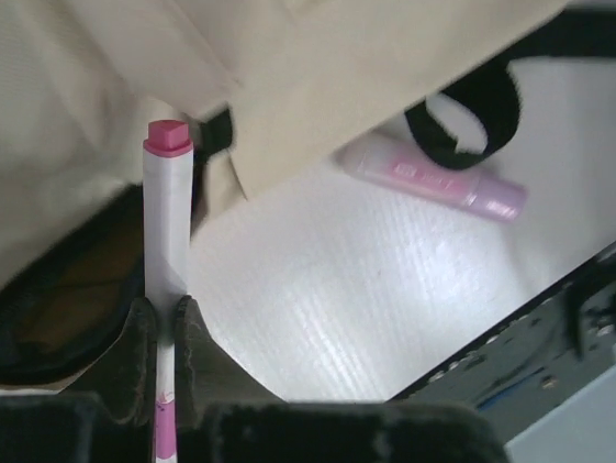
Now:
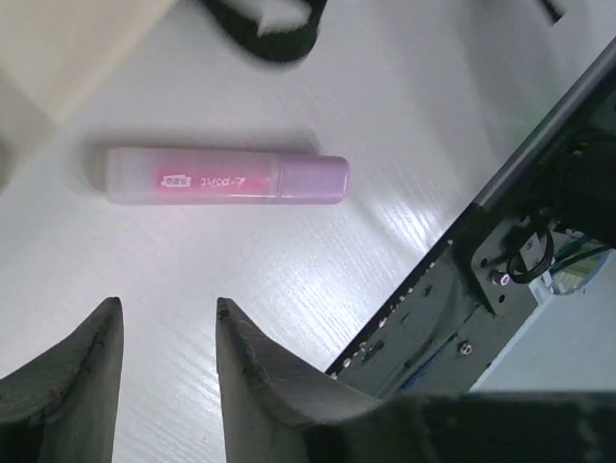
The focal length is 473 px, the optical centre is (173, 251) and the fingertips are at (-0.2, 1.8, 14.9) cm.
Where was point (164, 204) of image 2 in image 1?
[385, 187]
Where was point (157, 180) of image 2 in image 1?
[392, 166]
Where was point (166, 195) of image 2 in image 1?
[391, 180]
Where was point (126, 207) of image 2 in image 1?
[358, 181]
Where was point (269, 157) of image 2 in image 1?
[475, 172]
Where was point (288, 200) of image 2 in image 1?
[474, 210]
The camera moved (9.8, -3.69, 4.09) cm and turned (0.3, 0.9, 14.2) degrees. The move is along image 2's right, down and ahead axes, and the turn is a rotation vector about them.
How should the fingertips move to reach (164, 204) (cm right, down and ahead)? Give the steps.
Same point in image 1: (385, 187)
Lens distortion: small
Corrected for the turn = (385, 187) rotated by (-0.3, -0.9, -14.2) degrees = (354, 141)
Disparity in x = 354 − 164 = 190 px
Pixels from centre = 354 − 173 = 181 px
Depth = (focal length × move right − pixels from centre × move ahead) ÷ disparity = (473 × 9.8 − 181 × 4.09) ÷ 190 = (4635.4 − 740.29) ÷ 190 = 3895.11 ÷ 190 = 20.5 cm
Right of the camera = (x − centre x) × depth ÷ focal length = (164 − 173) × 20.5 ÷ 473 = -0.4 cm
Down from the camera = (y − centre y) × depth ÷ focal length = (204 − 251) × 20.5 ÷ 473 = -2.0 cm
From the fingertips = (right, down, depth) − fingertips = (-0.4, -2.0, 20.5) − (-0.2, 1.8, 14.9) = (-0.2, -3.8, 5.6) cm
Between the fingers? no
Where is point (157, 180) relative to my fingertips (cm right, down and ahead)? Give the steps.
Same point in image 1: (392, 166)
Lens distortion: small
Corrected for the turn = (392, 166) rotated by (-0.3, -0.9, -14.2) degrees = (356, 119)
Disparity in x = 356 − 157 = 199 px
Pixels from centre = 356 − 173 = 183 px
Depth = (focal length × move right − pixels from centre × move ahead) ÷ disparity = (473 × 9.8 − 183 × 4.09) ÷ 199 = (4635.4 − 748.47) ÷ 199 = 3886.93 ÷ 199 = 19.5 cm
Right of the camera = (x − centre x) × depth ÷ focal length = (157 − 173) × 19.5 ÷ 473 = -0.7 cm
Down from the camera = (y − centre y) × depth ÷ focal length = (180 − 251) × 19.5 ÷ 473 = -2.9 cm
From the fingertips = (right, down, depth) − fingertips = (-0.7, -2.9, 19.5) − (-0.2, 1.8, 14.9) = (-0.5, -4.7, 4.6) cm
Between the fingers? no
